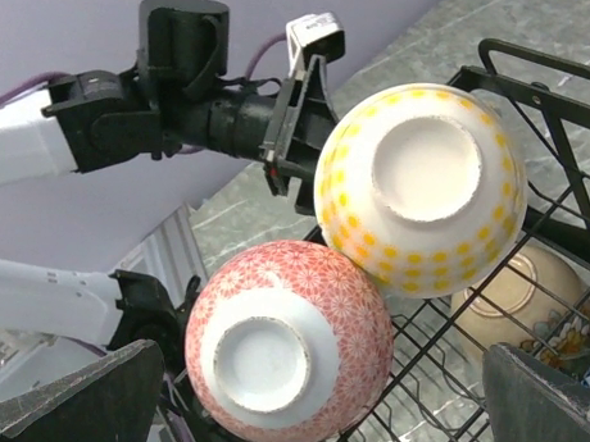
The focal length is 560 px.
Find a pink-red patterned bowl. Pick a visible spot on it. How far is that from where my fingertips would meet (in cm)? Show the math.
Where the fingertips would meet: pixel (322, 353), depth ≈ 14.9 cm
Pink-red patterned bowl: pixel (290, 331), depth ≈ 25.9 cm
Forward = object depth − fingertip depth = 25.9 − 14.9 = 11.0 cm
Right of the fingertips ≈ -1.9 cm
Down from the fingertips ≈ 0.4 cm
Distance = √(forward² + right² + down²) = √(11.0² + (-1.9)² + 0.4²) = 11.2 cm
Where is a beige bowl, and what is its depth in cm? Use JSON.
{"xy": [512, 291], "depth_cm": 42.3}
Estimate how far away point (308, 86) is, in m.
0.452
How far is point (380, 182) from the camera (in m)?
0.267
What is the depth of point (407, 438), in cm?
50.6
